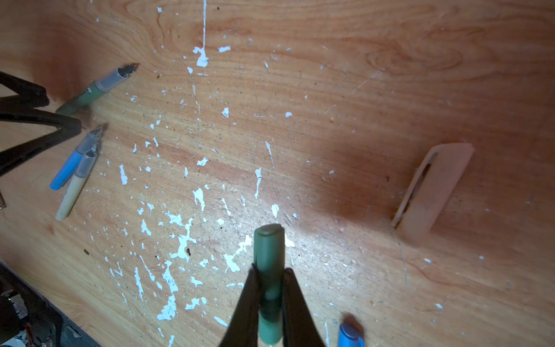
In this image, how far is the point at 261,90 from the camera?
0.460 ft

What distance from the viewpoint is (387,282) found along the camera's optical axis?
0.126 metres

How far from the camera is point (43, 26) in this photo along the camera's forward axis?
21.8 centimetres

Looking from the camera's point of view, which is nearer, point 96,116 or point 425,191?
point 425,191

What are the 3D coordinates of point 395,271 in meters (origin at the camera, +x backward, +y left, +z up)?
(-0.124, -0.079, -0.062)

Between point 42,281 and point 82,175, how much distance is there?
21.6 centimetres

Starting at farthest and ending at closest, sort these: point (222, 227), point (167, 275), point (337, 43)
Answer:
point (167, 275) > point (222, 227) > point (337, 43)

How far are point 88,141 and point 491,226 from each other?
32.6 cm

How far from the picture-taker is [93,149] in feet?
0.664

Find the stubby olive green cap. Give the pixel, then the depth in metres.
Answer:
[269, 240], 0.082 metres

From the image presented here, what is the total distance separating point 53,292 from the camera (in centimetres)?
28.2

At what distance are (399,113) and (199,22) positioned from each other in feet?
0.510

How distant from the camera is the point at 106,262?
0.752 feet

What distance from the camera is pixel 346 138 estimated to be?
4.91 inches

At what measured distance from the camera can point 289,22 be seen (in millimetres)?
128

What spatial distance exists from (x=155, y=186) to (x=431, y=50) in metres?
0.227

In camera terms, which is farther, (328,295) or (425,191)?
(328,295)

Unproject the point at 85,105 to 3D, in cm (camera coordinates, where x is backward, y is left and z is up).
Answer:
(-20.5, 19.6, 6.1)
